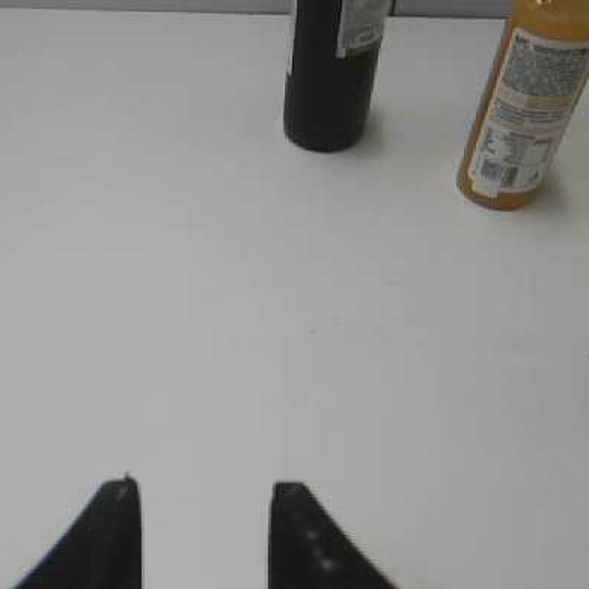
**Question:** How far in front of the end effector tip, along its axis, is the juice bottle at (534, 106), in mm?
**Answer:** Around 338 mm to go.

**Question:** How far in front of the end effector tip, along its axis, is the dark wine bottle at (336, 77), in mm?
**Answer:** Around 405 mm to go.

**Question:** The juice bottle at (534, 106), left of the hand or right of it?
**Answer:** Right, I think.

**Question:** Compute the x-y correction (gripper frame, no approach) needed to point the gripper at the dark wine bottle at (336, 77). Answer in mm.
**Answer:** It's 91 mm right and 57 mm up.

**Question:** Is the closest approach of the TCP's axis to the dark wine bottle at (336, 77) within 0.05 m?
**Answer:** No.

